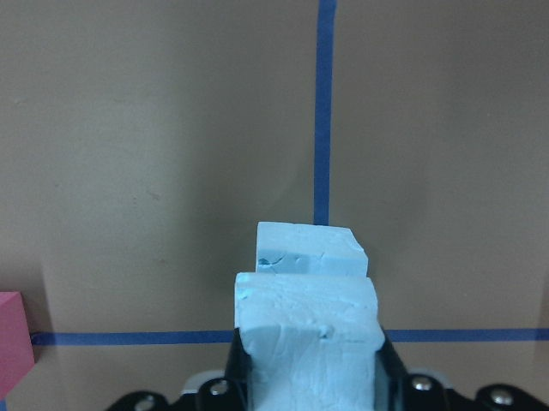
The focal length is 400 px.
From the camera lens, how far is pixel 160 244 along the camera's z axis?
0.880 feet

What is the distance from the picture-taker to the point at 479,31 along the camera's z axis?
0.238 metres

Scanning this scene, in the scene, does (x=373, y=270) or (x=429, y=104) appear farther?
(x=373, y=270)

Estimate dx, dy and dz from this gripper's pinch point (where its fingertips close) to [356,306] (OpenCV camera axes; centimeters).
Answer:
(2.0, -1.6, 0.4)

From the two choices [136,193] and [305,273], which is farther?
[136,193]

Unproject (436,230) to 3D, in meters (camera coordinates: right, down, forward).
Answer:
(0.107, 0.016, 0.267)

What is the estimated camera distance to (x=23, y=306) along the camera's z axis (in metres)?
0.278

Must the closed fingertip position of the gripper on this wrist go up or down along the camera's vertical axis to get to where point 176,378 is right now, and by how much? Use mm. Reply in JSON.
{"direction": "down", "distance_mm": 69}

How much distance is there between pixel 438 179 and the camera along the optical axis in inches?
10.18

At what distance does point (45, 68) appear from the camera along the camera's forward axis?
0.242 m

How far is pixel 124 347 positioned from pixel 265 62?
0.219 metres

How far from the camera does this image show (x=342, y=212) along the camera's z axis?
264mm

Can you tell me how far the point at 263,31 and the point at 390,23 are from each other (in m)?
0.076

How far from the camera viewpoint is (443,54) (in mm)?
241

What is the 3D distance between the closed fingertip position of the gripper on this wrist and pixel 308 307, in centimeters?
1.7

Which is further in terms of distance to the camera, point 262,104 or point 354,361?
point 262,104

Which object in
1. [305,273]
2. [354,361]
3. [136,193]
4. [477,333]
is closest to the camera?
[354,361]

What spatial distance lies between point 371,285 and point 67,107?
0.689 ft

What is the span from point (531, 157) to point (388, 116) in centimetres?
9.8

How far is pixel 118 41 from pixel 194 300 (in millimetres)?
174

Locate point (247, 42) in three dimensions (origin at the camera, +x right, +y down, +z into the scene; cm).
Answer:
(-1.8, -9.9, 23.9)

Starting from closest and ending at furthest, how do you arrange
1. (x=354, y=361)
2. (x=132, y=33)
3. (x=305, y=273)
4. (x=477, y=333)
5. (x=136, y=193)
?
(x=354, y=361) → (x=305, y=273) → (x=132, y=33) → (x=136, y=193) → (x=477, y=333)

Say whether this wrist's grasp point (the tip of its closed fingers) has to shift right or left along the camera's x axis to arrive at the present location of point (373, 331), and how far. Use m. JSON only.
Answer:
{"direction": "right", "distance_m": 0.023}

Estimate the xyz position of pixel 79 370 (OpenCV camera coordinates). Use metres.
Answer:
(-0.144, 0.120, 0.290)

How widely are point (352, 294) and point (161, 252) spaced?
0.146 metres

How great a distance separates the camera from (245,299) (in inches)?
6.44

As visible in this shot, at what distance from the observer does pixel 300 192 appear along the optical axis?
10.24 inches
